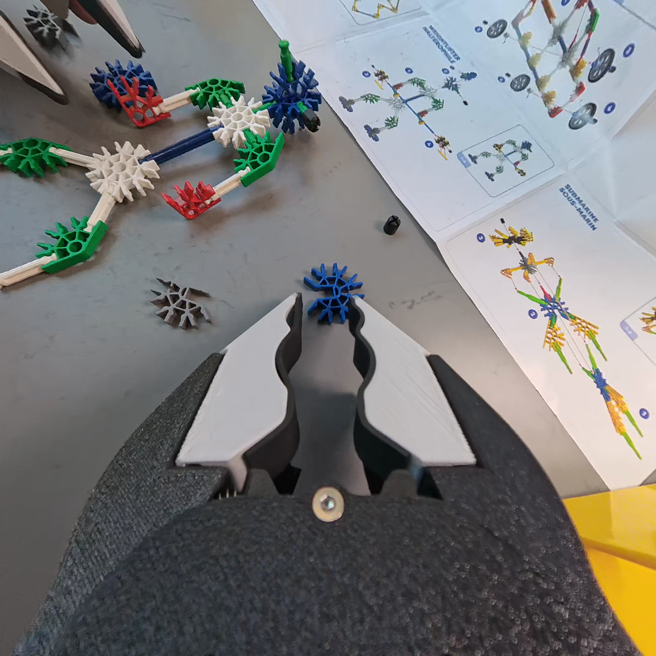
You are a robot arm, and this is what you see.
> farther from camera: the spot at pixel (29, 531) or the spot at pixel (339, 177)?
The spot at pixel (339, 177)
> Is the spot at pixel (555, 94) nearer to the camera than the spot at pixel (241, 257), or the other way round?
The spot at pixel (241, 257)
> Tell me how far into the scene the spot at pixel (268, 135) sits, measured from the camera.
Approx. 6.4 inches
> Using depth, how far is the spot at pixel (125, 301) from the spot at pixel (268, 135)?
Approx. 4.9 inches
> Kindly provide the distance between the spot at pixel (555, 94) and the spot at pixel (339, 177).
Approx. 8.0 inches
